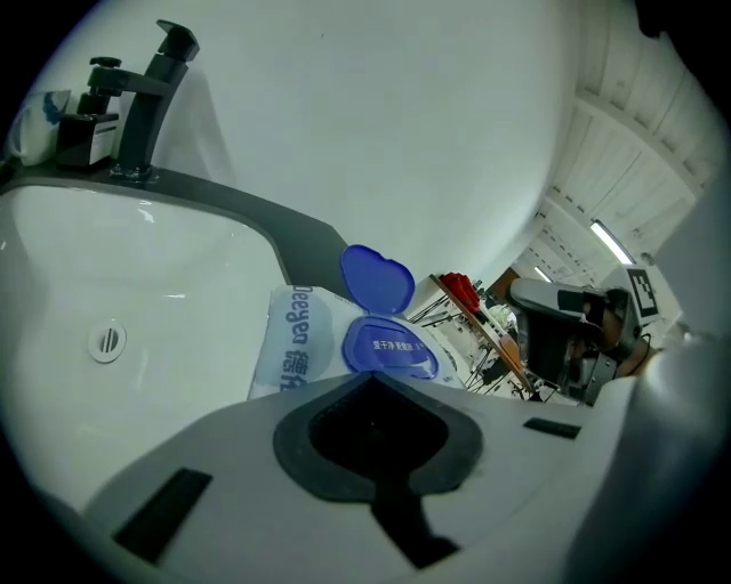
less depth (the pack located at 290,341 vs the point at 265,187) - the pack located at 290,341
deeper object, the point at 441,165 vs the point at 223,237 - the point at 441,165
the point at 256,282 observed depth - 6.2 inches
